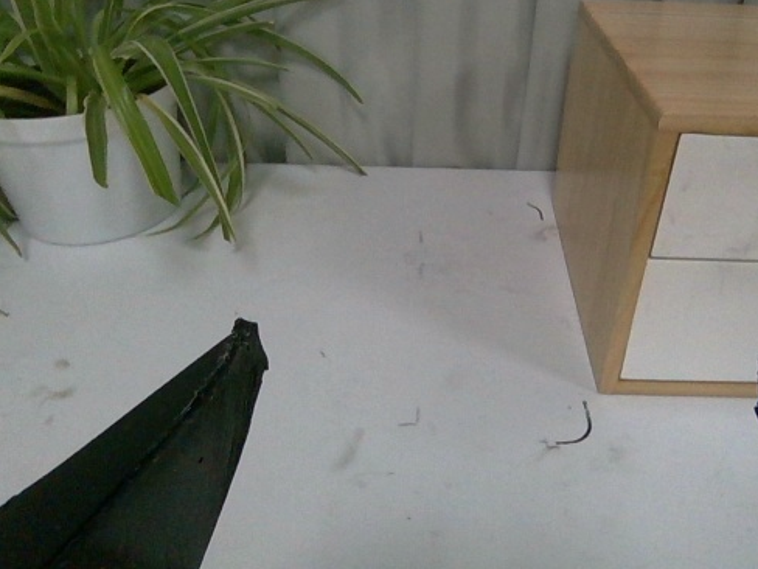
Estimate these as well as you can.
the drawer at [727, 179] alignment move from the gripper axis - right: 14 centimetres; down: 9 centimetres
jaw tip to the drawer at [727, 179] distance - 28 centimetres
